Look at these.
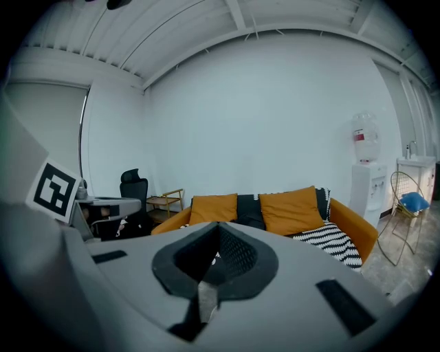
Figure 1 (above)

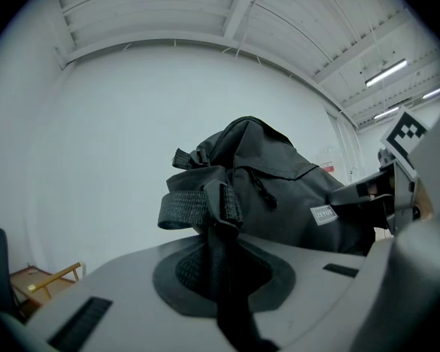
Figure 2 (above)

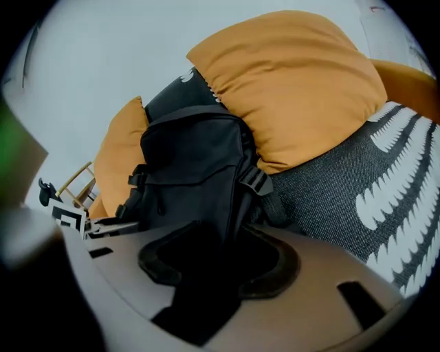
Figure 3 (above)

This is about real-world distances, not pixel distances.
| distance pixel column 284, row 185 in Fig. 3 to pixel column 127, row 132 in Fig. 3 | 42.3 cm |
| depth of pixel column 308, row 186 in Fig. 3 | 10.9 cm |
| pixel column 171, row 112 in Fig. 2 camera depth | 65.6 cm |
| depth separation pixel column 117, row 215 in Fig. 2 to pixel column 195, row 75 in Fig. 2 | 33.3 cm |
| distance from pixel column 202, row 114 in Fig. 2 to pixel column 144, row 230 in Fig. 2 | 79.1 cm |
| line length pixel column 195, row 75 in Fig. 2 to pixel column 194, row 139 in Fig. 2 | 67.5 cm |
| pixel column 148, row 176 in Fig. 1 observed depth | 159.2 cm |
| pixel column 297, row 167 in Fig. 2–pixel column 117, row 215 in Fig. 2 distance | 77.4 cm |
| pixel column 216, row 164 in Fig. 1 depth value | 115.5 cm |
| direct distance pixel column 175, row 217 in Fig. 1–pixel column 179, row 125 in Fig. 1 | 115.4 cm |
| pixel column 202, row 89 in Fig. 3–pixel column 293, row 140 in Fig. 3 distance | 29.0 cm |
